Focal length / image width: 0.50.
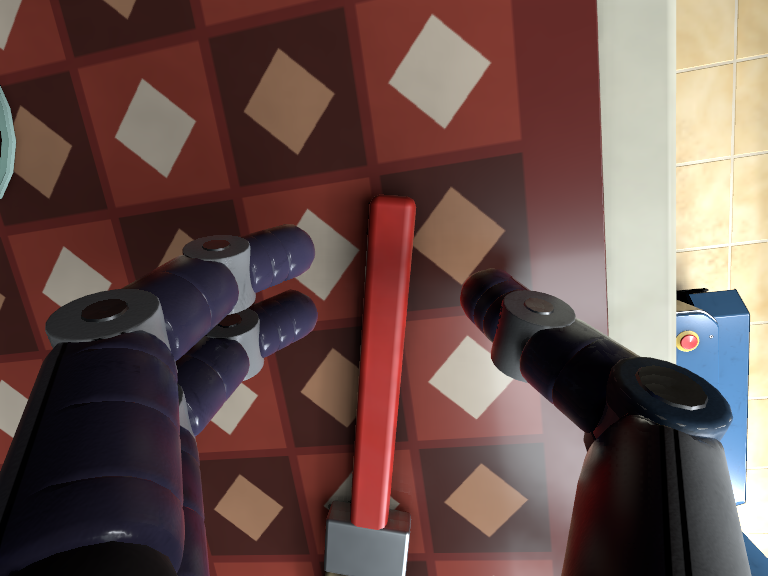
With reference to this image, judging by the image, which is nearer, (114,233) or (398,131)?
(398,131)

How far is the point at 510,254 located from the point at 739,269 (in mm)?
1276

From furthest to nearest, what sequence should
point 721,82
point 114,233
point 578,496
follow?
point 721,82, point 114,233, point 578,496

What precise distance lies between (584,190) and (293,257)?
0.12 metres

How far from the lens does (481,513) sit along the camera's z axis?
19.0 cm

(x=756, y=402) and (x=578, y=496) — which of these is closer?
(x=578, y=496)

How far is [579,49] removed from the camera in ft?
0.47

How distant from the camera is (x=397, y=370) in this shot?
166mm

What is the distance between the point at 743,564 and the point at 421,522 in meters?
0.17

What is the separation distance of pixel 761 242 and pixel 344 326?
1339mm

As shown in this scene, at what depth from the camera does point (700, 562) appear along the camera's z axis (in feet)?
0.16

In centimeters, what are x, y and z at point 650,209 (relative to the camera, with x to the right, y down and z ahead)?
(10.5, -3.1, 15.5)

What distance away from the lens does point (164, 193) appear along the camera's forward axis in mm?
176

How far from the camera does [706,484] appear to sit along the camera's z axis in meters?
0.06

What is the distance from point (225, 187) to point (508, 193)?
0.12m

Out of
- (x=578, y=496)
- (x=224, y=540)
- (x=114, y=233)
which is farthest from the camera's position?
(x=224, y=540)

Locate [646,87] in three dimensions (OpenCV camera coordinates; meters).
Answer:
(0.097, -0.074, 0.147)

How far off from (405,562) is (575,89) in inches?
8.44

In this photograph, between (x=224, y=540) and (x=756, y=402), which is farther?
(x=756, y=402)

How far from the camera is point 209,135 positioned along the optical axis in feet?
0.55

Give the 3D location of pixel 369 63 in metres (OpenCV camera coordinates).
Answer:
(-0.006, -0.087, 0.153)

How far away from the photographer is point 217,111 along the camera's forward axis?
0.17 meters

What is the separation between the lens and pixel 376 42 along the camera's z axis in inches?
5.97
